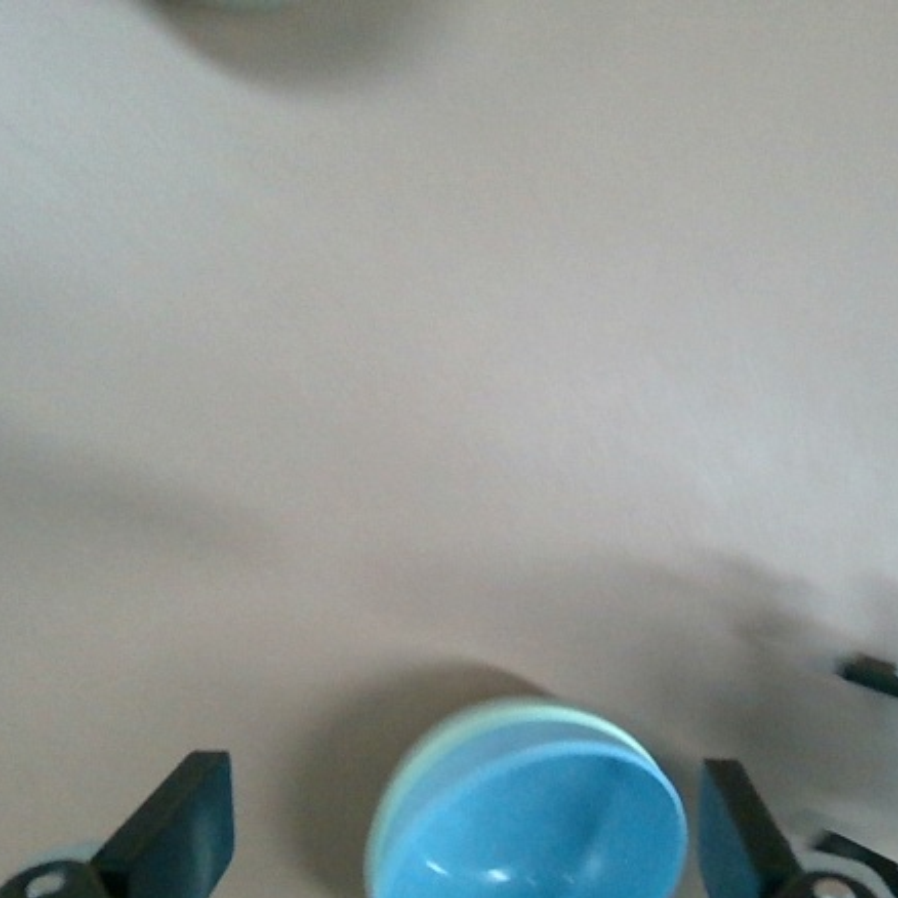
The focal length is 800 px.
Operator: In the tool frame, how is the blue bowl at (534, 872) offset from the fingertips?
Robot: Right: 18 mm, down: 135 mm, forward: 205 mm.
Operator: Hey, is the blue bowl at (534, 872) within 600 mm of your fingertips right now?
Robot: Yes.
